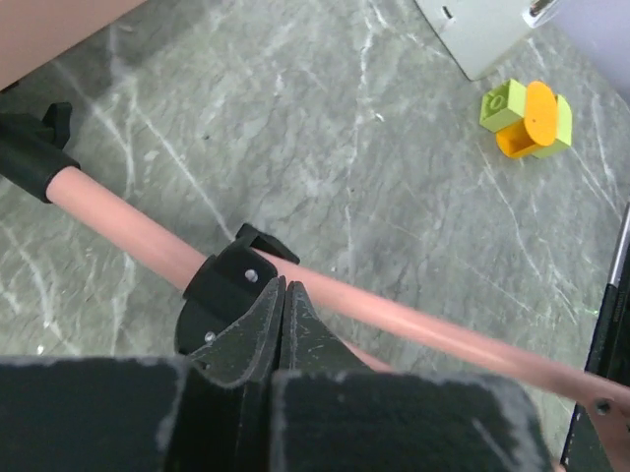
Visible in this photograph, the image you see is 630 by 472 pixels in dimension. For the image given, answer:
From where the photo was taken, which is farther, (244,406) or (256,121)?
(256,121)

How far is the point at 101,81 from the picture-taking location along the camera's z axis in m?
0.249

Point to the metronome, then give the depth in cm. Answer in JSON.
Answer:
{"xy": [480, 29], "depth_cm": 35.6}

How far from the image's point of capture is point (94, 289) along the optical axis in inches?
8.90

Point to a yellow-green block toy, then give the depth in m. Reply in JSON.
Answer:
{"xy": [507, 103], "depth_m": 0.357}

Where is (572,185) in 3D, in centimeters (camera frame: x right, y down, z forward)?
(25.3, -5.0, 42.0)

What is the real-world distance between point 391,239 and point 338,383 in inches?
11.32

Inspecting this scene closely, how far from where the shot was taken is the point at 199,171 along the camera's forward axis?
0.866ft

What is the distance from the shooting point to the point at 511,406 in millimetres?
32

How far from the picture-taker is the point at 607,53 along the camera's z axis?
503mm

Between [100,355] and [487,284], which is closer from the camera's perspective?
[100,355]

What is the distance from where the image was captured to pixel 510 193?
14.96 inches

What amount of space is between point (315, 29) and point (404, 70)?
3.25 inches

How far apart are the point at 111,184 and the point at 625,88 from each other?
0.596 m

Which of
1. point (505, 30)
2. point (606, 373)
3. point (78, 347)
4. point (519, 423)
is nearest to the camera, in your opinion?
point (519, 423)

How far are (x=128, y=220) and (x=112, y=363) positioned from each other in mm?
174

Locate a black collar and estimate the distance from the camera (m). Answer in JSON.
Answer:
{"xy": [229, 280], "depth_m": 0.186}

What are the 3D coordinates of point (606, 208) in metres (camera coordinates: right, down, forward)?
(0.299, -0.028, 0.437)

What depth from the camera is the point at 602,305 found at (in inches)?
15.93

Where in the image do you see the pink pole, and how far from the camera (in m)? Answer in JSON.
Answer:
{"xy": [136, 231], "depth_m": 0.193}

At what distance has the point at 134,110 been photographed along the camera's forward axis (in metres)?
0.254
